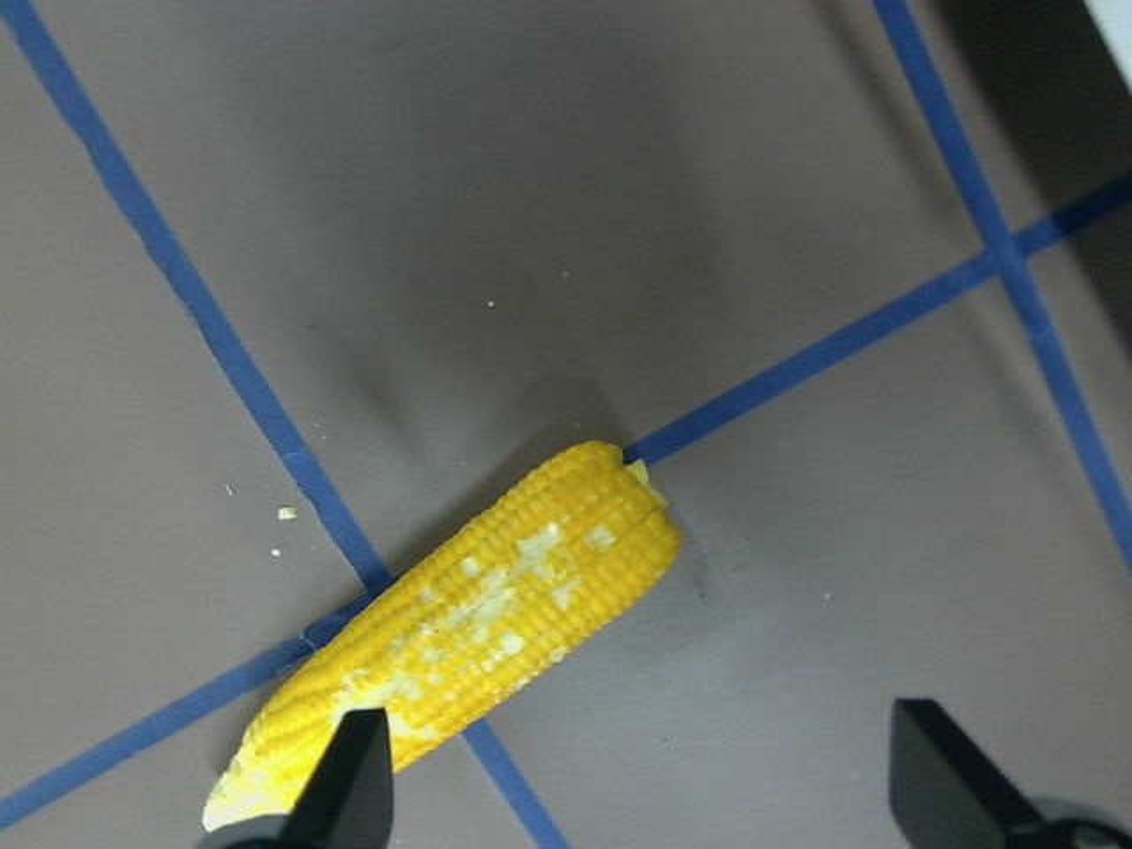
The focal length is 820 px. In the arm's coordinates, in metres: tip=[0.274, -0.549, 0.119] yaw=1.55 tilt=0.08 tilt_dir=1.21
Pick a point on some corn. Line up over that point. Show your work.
Corn: pixel (575, 543)
Going straight down, the gripper lands at: (595, 588)
Gap right in the image: about -0.005 m
Gap up in the image: about 0.014 m
Image right, in the arm's axes = (cos(yaw), sin(yaw)) = (cos(1.55), sin(1.55)) = (0.021, 1.000)
Image up, in the arm's axes = (-sin(yaw), cos(yaw)) = (-1.000, 0.021)
Move = gap right * image right + gap up * image up = -0.005 * (0.021, 1.000) + 0.014 * (-1.000, 0.021) = (-0.014, -0.005) m
New position = tip + move = (0.274, -0.549) + (-0.014, -0.005) = (0.260, -0.554) m
Distance to move = sqrt((-0.014)^2 + (-0.005)^2) = 0.015 m
Lined up before the move (within 0.02 m)? 0.015 < 0.02, so yes
